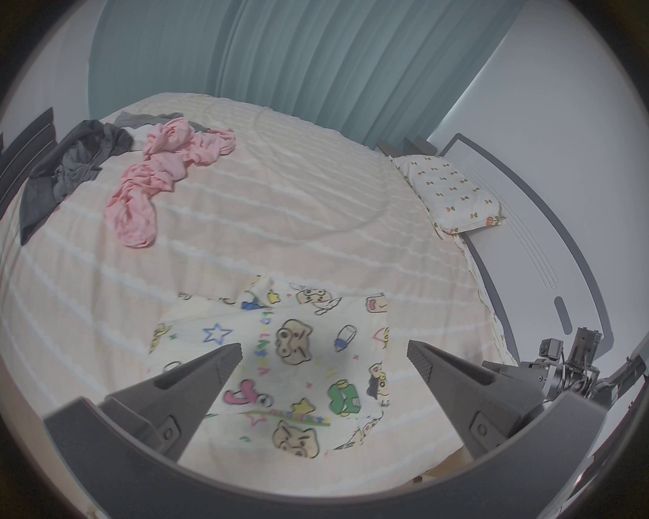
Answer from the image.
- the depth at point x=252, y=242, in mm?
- 280 millimeters
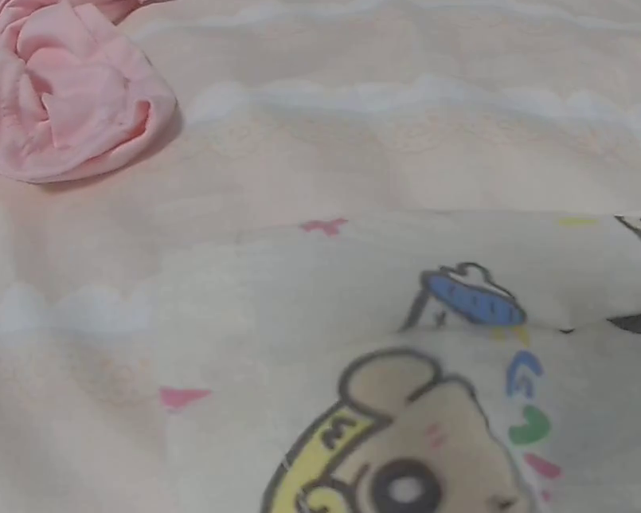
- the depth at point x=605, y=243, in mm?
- 88 millimeters
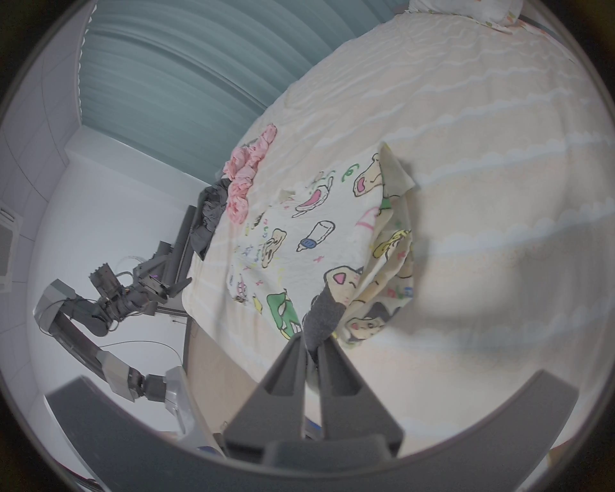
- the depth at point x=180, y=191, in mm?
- 2042 millimeters
